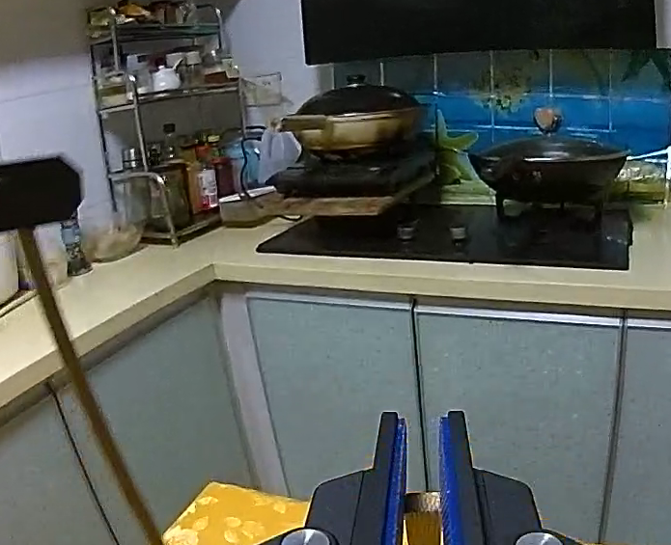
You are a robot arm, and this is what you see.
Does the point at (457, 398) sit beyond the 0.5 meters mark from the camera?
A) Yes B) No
A
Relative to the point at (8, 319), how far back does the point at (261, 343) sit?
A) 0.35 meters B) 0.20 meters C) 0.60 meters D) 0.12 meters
B
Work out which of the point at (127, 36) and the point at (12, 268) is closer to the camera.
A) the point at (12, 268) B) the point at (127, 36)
A
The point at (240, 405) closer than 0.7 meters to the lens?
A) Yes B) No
B
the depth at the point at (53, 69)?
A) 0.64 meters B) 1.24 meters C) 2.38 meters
B
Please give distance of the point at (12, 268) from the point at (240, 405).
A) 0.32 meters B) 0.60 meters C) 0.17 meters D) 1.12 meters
B
